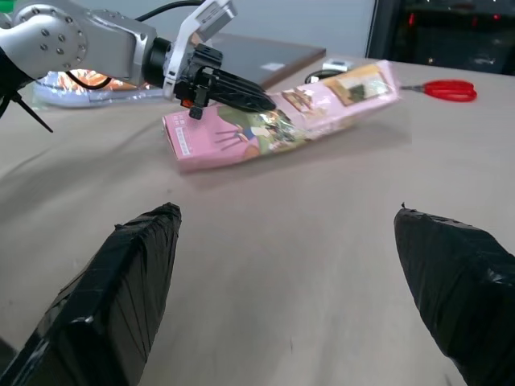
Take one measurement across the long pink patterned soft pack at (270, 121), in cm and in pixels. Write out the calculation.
True size ≈ 26.3 cm
Endpoints: (172, 146), (397, 90)
Apparent size = √((397 − 172)² + (146 − 90)²) = 232 px
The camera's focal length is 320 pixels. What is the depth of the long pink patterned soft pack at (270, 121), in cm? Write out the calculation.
Depth = focal length × true size / apparent size = 320 × 26.3 / 232 = 36.3 cm
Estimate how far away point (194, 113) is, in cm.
32.7
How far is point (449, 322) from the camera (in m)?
0.072
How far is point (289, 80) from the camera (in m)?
0.579
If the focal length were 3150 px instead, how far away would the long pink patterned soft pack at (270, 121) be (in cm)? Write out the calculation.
Depth = focal length × true size / apparent size = 3150 × 26.3 / 232 = 357.1 cm
